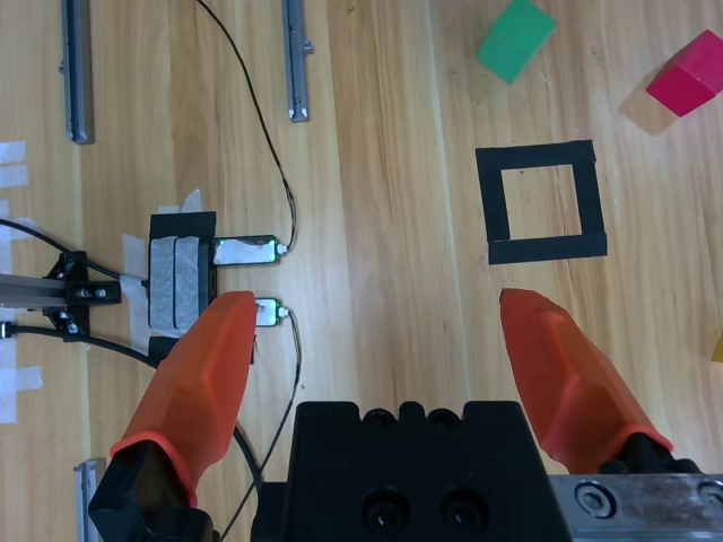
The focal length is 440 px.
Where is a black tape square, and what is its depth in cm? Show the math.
Pixel: (533, 156)
Edge pixels: (483, 207), (599, 197)
Span in pixels = sqrt((599 - 483)^2 + (207 - 197)^2) = 116 px
Real span ≈ 10.1 cm
Distance from the camera = focal length * real span / span in pixels = 440 * 10.1 / 116 = 38.3 cm
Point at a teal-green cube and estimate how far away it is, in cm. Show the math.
Pixel: (516, 38)
Edge pixels: (494, 22), (535, 55)
Span in pixels = sqrt((535 - 494)^2 + (55 - 22)^2) = 53 px
Real span ≈ 4.2 cm
Distance from the camera = focal length * real span / span in pixels = 440 * 4.2 / 53 = 34.9 cm
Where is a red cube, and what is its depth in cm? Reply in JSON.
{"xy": [688, 76], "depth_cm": 34.9}
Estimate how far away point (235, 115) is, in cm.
38.5
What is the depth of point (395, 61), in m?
0.390
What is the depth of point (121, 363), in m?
0.369
